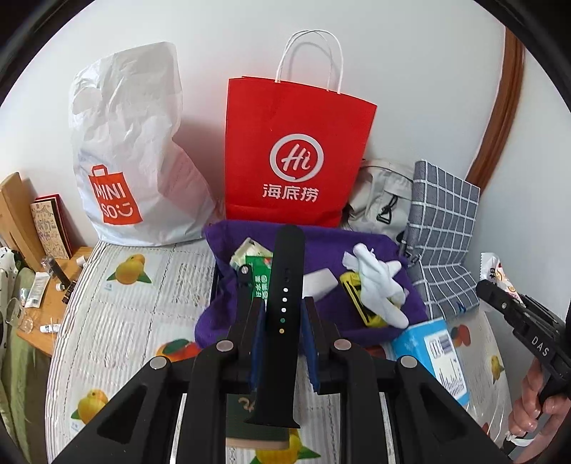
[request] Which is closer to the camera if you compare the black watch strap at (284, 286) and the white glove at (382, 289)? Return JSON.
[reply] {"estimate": "black watch strap"}
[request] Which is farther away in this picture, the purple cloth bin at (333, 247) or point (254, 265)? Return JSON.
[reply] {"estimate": "purple cloth bin at (333, 247)"}
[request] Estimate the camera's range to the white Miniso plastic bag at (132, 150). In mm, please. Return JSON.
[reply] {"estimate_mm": 202}
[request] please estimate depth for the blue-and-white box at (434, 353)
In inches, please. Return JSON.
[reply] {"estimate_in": 8.9}
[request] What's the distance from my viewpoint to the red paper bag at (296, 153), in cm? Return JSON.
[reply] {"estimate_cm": 32.0}
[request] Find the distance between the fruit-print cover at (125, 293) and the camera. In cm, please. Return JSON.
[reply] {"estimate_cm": 27.8}
